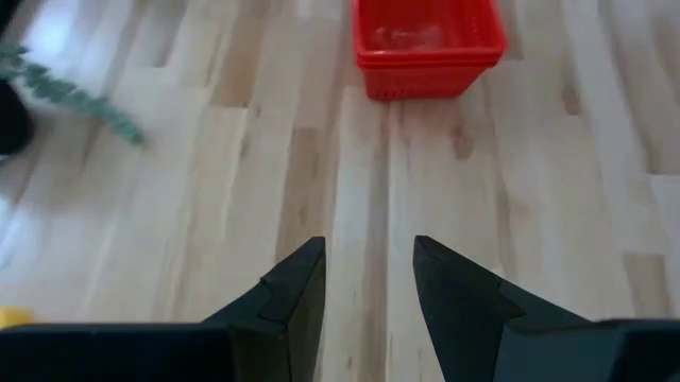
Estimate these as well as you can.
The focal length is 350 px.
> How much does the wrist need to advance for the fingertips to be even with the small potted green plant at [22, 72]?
20.2 centimeters forward.
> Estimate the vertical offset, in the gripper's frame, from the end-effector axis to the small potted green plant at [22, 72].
Target offset 5.4 centimeters up.
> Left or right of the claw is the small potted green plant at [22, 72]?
Looks like left.
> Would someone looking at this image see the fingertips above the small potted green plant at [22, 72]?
No.
